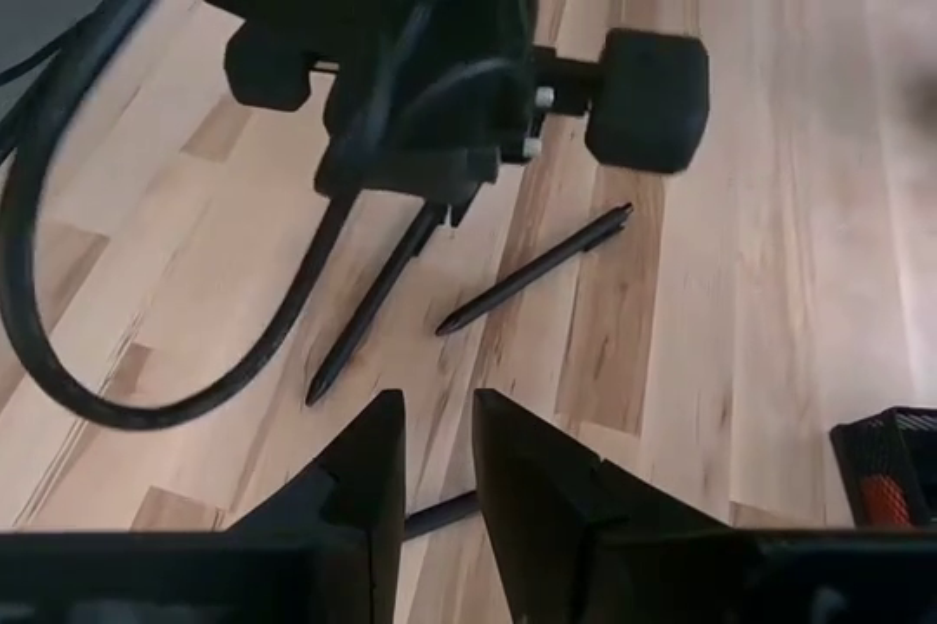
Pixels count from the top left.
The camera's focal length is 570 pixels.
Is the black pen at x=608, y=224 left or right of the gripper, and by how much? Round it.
11 centimeters to the right
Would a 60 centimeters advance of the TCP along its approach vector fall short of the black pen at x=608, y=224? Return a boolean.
False
